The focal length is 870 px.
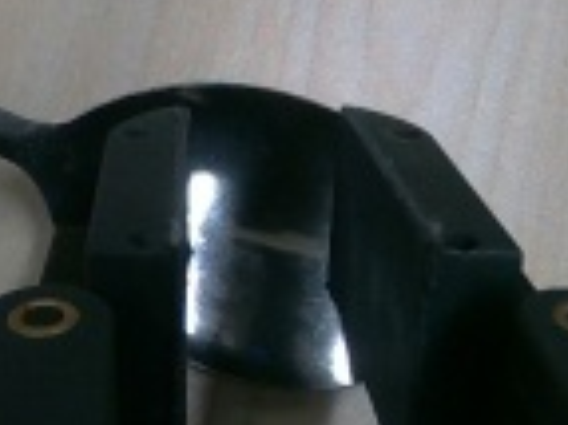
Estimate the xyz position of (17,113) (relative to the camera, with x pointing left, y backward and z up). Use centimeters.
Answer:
(3.6, -11.4, 1.3)

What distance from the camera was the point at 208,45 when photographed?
123 mm

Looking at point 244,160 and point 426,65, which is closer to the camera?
point 244,160

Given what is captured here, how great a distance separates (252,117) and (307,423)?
39 mm

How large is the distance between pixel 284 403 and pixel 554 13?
0.074 metres

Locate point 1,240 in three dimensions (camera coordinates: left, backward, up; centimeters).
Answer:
(3.6, -10.9, -0.4)

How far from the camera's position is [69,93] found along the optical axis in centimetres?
11.6

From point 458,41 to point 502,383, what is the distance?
7.3 centimetres

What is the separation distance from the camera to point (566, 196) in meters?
0.129

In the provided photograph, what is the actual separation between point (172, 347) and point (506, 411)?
0.086 ft

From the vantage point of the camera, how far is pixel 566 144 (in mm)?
132

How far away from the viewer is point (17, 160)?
0.106 m

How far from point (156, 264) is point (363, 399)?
52 millimetres

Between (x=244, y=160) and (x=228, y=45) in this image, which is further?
(x=228, y=45)

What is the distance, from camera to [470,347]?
0.072 meters

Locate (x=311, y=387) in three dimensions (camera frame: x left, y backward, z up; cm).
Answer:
(-0.3, -10.7, -2.1)

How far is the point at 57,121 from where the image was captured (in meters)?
0.114

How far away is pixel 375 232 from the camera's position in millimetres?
83

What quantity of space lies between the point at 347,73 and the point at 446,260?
62 millimetres

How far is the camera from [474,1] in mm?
134
